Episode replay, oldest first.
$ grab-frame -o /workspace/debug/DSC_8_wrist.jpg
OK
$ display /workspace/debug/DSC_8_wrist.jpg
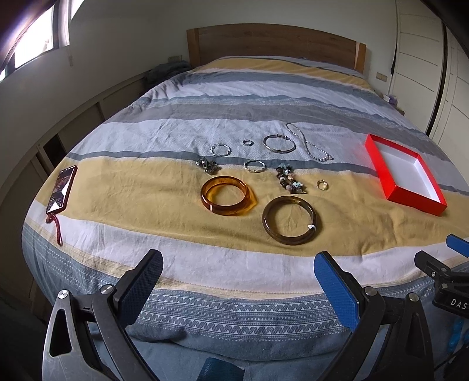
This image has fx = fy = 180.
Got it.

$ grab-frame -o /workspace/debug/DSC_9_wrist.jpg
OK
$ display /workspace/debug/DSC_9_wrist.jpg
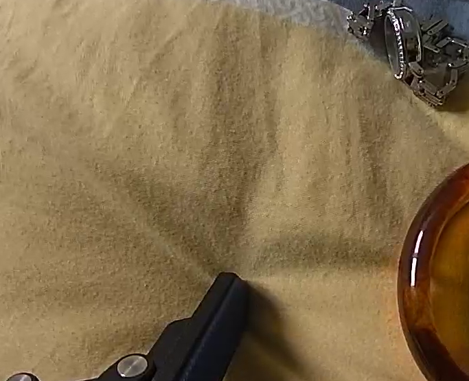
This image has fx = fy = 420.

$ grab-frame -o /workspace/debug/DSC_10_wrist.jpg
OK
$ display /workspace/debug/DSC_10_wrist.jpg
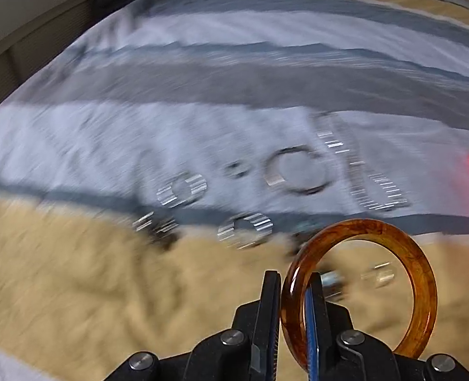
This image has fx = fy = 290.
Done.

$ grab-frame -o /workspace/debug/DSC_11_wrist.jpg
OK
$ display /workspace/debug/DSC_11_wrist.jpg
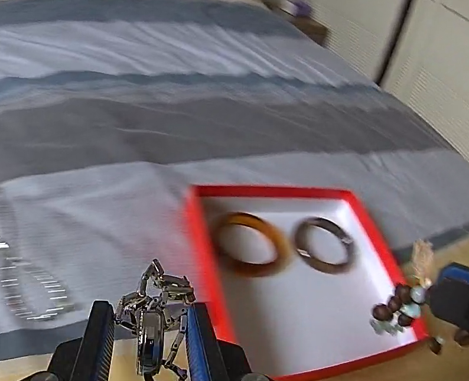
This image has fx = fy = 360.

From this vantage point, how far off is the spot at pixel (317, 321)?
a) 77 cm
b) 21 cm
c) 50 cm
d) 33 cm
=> d
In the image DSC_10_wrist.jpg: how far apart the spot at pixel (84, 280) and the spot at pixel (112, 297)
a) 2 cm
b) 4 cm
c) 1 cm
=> b
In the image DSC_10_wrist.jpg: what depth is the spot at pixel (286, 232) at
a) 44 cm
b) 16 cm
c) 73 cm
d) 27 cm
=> d
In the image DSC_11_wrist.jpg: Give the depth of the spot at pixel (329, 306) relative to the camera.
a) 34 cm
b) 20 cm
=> a
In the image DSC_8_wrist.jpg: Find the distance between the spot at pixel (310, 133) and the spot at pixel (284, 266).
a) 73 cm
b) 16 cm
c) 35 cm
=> c
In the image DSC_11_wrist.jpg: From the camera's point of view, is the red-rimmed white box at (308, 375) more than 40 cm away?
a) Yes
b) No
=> b
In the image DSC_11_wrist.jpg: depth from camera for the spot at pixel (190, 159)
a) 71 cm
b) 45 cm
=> b
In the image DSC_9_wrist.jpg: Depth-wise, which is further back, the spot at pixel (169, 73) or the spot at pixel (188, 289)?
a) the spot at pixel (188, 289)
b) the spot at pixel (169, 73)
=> b
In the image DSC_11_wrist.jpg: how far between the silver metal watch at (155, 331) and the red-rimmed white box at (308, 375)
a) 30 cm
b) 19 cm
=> b
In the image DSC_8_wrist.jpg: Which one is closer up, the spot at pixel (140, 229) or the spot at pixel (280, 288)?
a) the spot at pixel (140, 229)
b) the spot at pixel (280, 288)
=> b
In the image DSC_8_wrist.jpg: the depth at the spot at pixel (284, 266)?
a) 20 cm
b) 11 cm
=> a
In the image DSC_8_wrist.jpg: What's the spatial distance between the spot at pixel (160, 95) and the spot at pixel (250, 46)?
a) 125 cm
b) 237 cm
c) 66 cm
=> a
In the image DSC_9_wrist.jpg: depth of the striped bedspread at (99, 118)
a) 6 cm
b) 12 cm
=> b
